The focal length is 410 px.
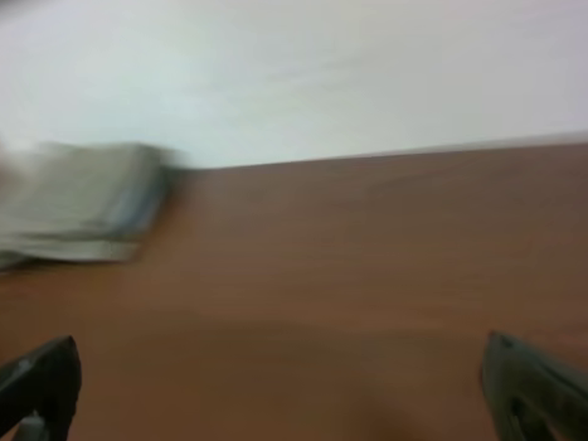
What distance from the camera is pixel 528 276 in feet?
1.092

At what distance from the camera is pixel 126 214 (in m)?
0.551

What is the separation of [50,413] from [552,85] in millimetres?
581

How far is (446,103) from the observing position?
0.547 meters

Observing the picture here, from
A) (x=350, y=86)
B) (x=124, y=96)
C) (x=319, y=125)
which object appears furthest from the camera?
(x=124, y=96)

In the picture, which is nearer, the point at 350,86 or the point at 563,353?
the point at 563,353

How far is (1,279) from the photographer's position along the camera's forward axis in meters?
0.565

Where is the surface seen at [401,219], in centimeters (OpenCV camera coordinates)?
(11.5, -0.1, 44.6)

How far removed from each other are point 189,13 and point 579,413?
26.31 inches

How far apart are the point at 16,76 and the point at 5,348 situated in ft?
2.048

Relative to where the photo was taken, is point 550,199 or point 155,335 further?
point 550,199

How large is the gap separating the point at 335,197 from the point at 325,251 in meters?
0.116

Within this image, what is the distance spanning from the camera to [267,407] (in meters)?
0.286

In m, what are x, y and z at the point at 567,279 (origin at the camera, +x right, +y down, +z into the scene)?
(0.210, 0.045, 0.321)

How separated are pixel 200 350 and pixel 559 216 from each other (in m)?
0.348

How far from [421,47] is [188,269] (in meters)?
0.399

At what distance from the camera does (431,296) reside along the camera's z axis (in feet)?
1.114

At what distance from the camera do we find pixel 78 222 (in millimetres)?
530

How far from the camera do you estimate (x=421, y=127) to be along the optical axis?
0.575 meters

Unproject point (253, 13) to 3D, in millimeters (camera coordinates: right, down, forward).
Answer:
(-57, -293, 571)

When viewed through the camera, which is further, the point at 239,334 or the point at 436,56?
the point at 436,56

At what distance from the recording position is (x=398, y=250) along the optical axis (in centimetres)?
40.2

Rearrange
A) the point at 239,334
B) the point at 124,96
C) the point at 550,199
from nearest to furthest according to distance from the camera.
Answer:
1. the point at 239,334
2. the point at 550,199
3. the point at 124,96
